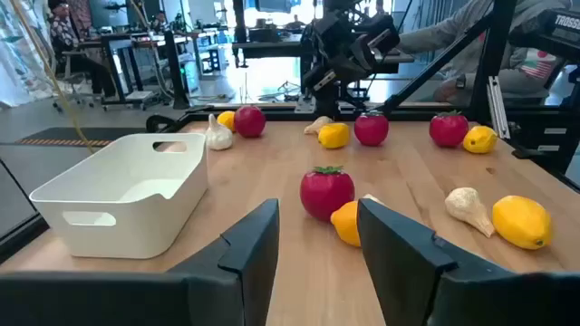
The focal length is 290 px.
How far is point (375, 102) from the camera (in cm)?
79.5
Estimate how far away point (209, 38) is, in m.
4.994
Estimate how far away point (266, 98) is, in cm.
412.6
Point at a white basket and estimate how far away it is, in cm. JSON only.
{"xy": [115, 205], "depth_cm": 28.9}
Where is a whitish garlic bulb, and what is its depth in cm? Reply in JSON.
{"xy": [311, 130], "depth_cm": 65.9}
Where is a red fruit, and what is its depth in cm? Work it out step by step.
Pixel: (327, 186)
Endpoints: (305, 209), (343, 173)
Size in the image = sqrt((343 - 305)^2 + (209 - 173)^2) = 52 px
Real size ≈ 6.6 cm
Depth = focal length * real size / size in the image = 290 * 6.6 / 52 = 36.8 cm
